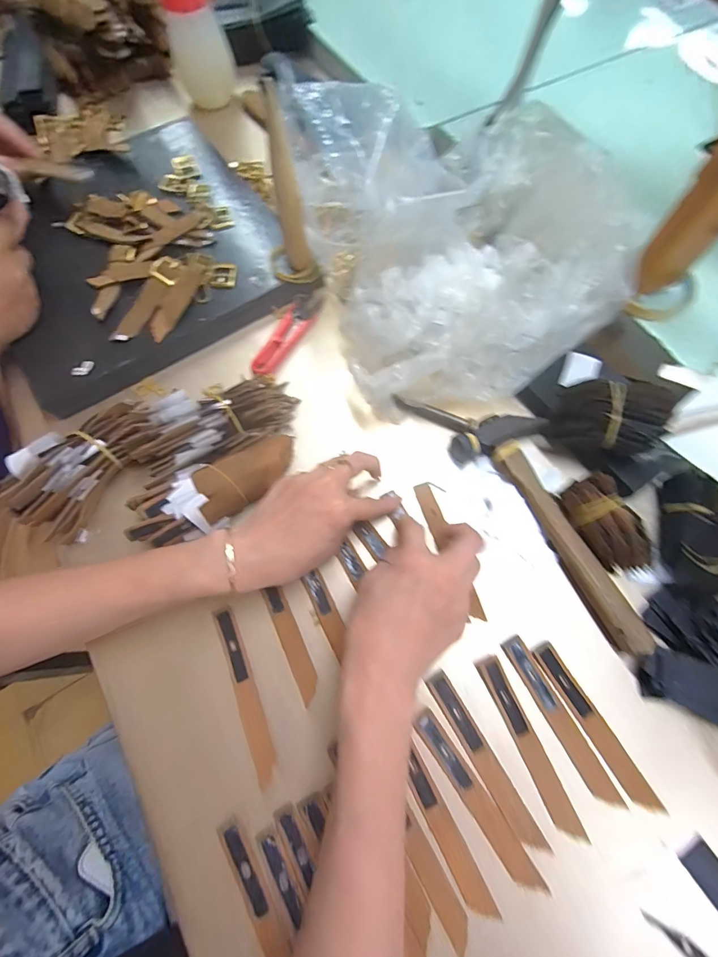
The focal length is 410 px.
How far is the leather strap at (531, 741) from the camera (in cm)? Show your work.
Edge pixels: (485, 658), (575, 838)
Actual span ≈ 14.7 cm
Span in pixels = sqrt((575 - 485)^2 + (838 - 658)^2) = 201 px
Depth = focal length * actual span / span in pixels = 410 * 14.7 / 201 = 30.0 cm
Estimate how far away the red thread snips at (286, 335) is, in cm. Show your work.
Edge pixels: (317, 293), (254, 376)
Actual span ≈ 10.8 cm
Span in pixels = sqrt((317 - 254)^2 + (376 - 293)^2) = 104 px
Depth = focal length * actual span / span in pixels = 410 * 10.8 / 104 = 42.6 cm
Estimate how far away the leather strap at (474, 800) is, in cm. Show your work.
Edge pixels: (419, 712), (534, 888)
Actual span ≈ 14.8 cm
Span in pixels = sqrt((534 - 419)^2 + (888 - 712)^2) = 210 px
Depth = focal length * actual span / span in pixels = 410 * 14.8 / 210 = 28.9 cm
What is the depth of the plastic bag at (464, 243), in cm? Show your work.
Edge pixels: (305, 233), (648, 233)
Actual span ≈ 32.8 cm
Span in pixels = 648 - 305 = 343 px
Depth = focal length * actual span / span in pixels = 410 * 32.8 / 343 = 39.2 cm
